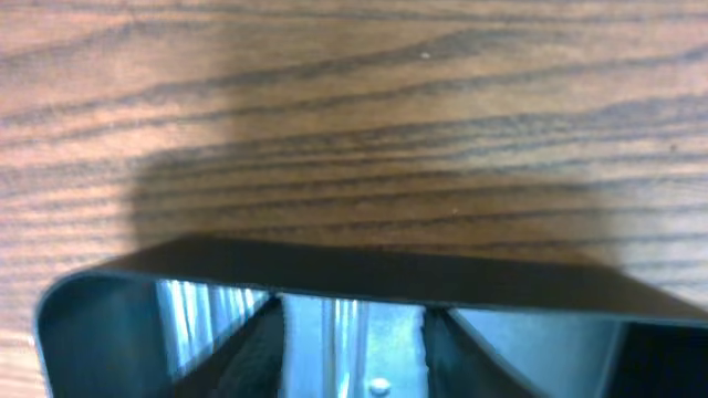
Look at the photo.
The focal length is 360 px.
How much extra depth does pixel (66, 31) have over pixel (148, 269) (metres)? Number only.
0.029

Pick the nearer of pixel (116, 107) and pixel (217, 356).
pixel (217, 356)

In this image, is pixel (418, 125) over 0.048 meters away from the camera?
yes

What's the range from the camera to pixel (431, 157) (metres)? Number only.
0.119

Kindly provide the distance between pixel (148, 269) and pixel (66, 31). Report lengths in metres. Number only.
0.090

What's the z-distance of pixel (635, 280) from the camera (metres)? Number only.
0.118

